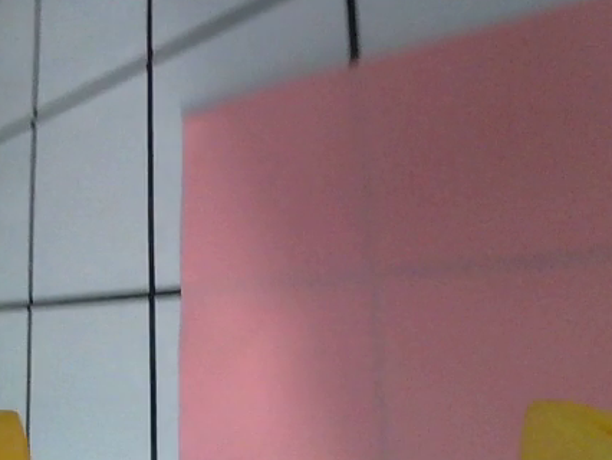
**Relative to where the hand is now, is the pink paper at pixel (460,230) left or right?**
Right.

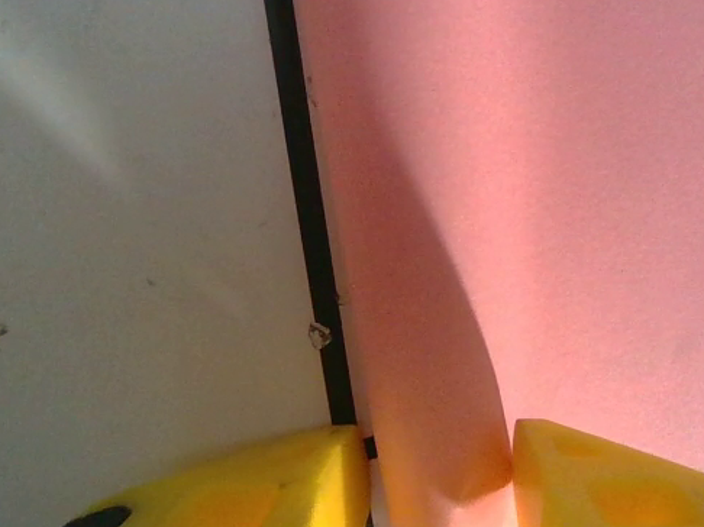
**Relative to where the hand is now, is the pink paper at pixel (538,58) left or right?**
Right.

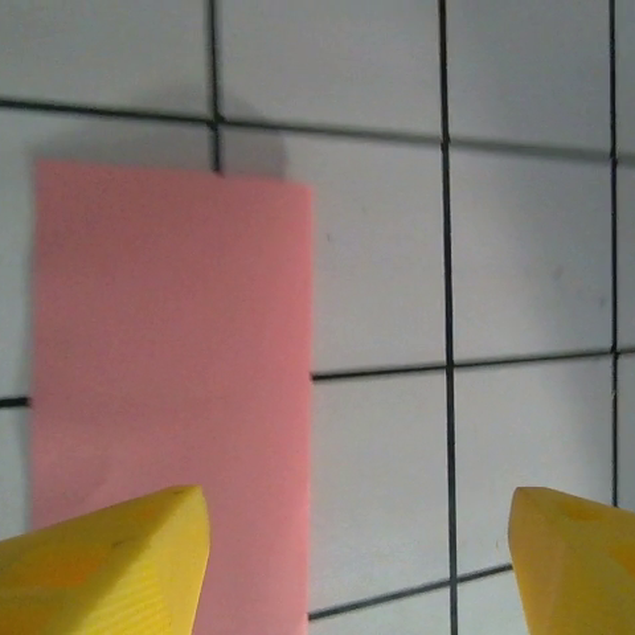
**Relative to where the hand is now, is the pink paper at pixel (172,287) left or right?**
Left.

